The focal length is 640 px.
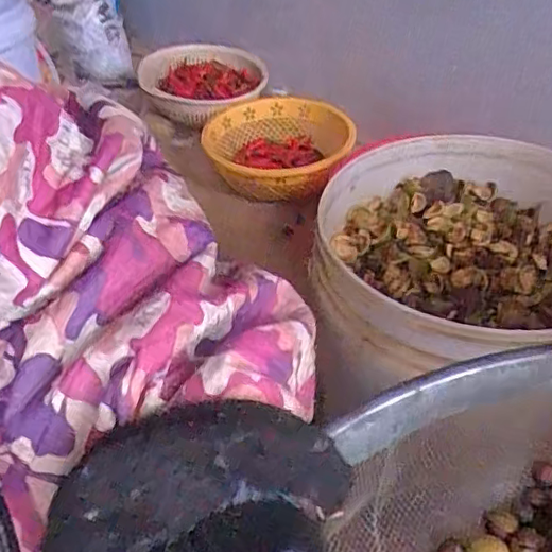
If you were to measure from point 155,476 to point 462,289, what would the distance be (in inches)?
18.25

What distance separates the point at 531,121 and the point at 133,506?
3.425 feet

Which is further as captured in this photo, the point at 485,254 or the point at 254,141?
the point at 254,141

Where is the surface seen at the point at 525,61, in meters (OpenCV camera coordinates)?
(0.344, -0.295, 0.878)

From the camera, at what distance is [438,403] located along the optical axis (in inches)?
13.03

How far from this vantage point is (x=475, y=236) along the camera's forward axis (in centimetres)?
62.9

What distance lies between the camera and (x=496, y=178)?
0.72 metres

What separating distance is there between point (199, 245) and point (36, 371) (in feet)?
0.26

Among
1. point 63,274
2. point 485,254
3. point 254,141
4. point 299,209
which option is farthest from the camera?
point 254,141

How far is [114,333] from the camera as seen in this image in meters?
0.23

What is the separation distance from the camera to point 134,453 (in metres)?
0.20

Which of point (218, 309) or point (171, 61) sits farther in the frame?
point (171, 61)

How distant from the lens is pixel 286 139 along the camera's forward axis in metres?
1.37

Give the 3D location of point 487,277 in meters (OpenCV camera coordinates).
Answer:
(0.202, 0.002, 0.610)

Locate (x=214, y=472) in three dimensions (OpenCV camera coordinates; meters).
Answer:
(-0.018, 0.059, 0.195)

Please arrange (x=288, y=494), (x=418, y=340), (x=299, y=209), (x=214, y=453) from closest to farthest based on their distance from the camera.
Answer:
(x=214, y=453) → (x=288, y=494) → (x=418, y=340) → (x=299, y=209)

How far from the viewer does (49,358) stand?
9.34 inches

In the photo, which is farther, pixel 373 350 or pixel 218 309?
pixel 373 350

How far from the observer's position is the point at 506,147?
2.256 ft

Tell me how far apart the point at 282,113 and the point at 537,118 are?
540mm

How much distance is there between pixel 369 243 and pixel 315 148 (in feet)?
2.26

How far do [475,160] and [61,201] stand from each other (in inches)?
22.00

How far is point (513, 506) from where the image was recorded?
35.7cm
